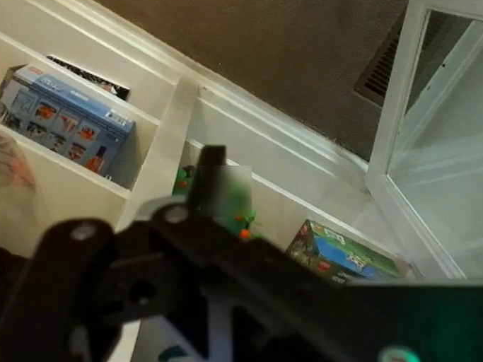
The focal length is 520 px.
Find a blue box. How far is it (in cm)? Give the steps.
Pixel: (39, 105)
Edge pixels: (1, 86), (120, 148)
Apparent span = √((120 − 1)² + (148 − 86)²) = 134 px
True span ≈ 19.9 cm
Distance = focal length × true span ÷ apparent span = 520 × 19.9 ÷ 134 = 77.2 cm
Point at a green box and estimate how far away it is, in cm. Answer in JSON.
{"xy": [335, 255], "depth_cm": 87.0}
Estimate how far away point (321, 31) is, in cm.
127.8
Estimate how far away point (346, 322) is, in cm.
7.5
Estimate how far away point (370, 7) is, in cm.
127.2
